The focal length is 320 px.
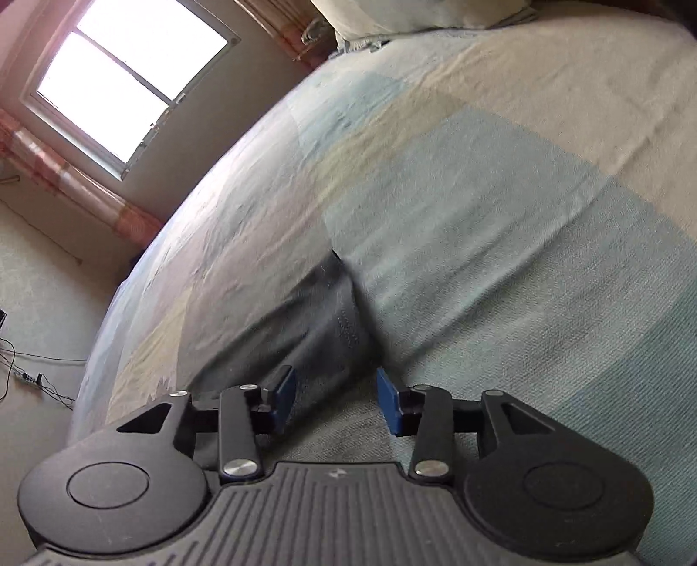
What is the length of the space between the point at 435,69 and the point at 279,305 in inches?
13.29

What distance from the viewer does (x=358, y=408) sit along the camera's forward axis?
161mm

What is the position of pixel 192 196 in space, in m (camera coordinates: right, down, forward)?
(-0.544, -0.384, 1.083)

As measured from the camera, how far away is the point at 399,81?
0.362 meters

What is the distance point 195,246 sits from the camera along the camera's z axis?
0.575 m

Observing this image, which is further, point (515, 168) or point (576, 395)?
point (515, 168)

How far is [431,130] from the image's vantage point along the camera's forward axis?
24.8 cm

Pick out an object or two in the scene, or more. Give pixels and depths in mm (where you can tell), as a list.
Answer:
- bright window (126, 82)
- cuff (324, 317): 207 mm

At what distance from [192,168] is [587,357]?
252.6 cm

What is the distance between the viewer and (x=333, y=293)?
21.5cm

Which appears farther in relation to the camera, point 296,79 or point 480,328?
point 296,79

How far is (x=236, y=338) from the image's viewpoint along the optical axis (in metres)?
0.276

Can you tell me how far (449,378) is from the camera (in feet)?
0.449

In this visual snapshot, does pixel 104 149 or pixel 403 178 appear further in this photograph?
pixel 104 149

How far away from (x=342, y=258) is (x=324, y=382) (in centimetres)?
9.4

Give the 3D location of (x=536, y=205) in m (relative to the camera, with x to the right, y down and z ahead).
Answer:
(0.106, -0.051, 0.147)

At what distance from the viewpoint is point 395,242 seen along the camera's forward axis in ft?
0.680

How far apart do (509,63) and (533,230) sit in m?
0.225
